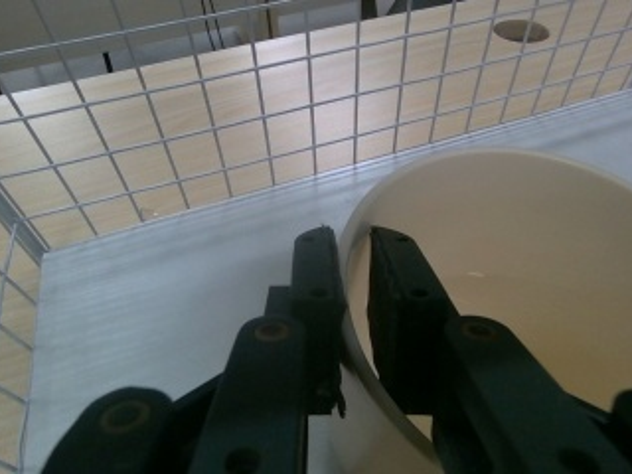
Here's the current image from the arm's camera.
Input: What's the front-to-back distance from the mug located at (563, 267) to point (447, 123), relative to the camera? Measure in cm. Roughly is fine. Just the number.
Output: 13
Input: point (275, 72) further from lens than point (553, 50)
Output: Yep
Input: Estimate the extra distance from the camera to point (192, 97) compared with point (158, 301). Measure in cm. Roughly is fine. Just the number.
Output: 15
Input: Give me the range from the camera to point (591, 99). Measure in cm. Roughly is fine. Just the number.
Output: 30
Input: how far apart point (275, 72) and point (158, 301)
Measure in cm. Roughly is fine. Just the number.
Output: 24
Input: Not the pixel distance, the real one: how far is the mug located at (563, 267) from point (591, 99)? Measure in cm. Roughly is fine. Just the number.
Output: 20
Input: Point (563, 305) — depth? Measure in cm. Roughly is fine. Just the number.
Output: 17
